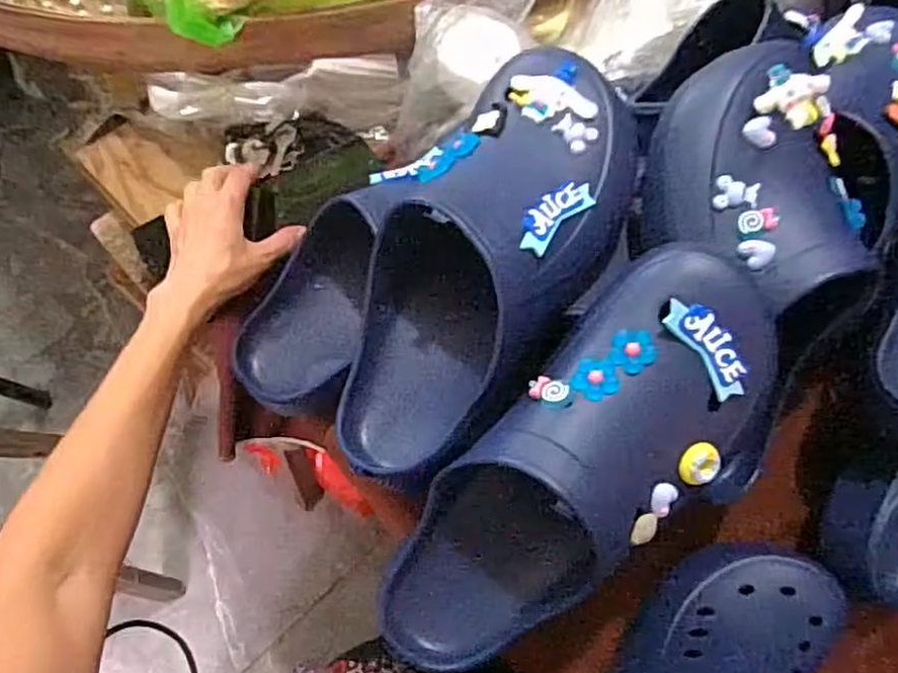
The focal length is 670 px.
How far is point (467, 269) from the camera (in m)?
0.370
